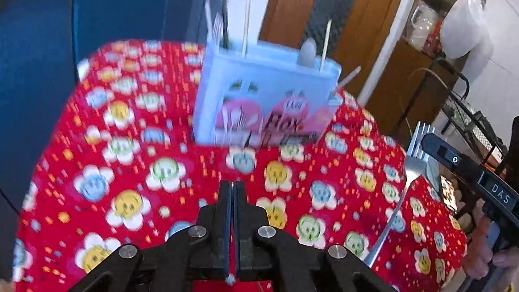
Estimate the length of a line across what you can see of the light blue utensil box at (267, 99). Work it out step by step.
Actual size: about 12.9 cm
Opposite edges: (263, 146), (272, 43)
Apparent size = sqrt((272 - 263)^2 + (146 - 43)^2) = 103 px
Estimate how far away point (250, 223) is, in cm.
8.3
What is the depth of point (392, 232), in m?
0.201
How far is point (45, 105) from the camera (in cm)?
44.8
